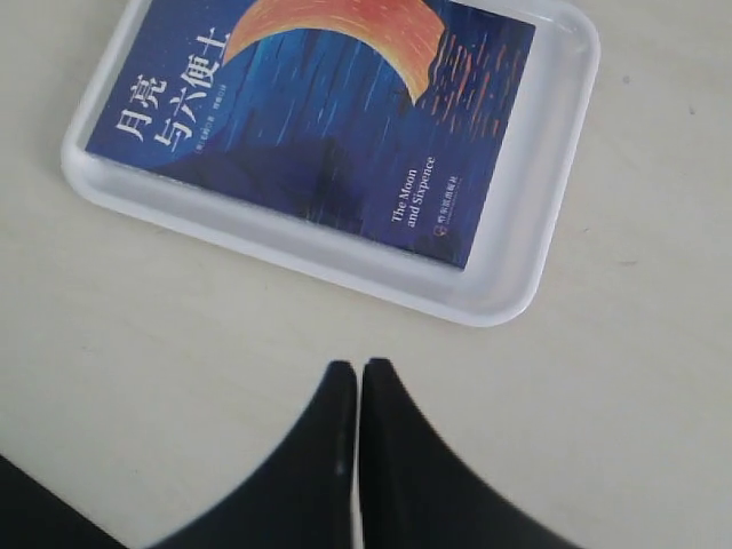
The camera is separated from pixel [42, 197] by 0.309 metres.
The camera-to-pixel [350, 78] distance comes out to 0.314 metres.
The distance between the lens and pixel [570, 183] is 0.313 metres.
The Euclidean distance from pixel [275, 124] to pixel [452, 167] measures 0.099 metres.
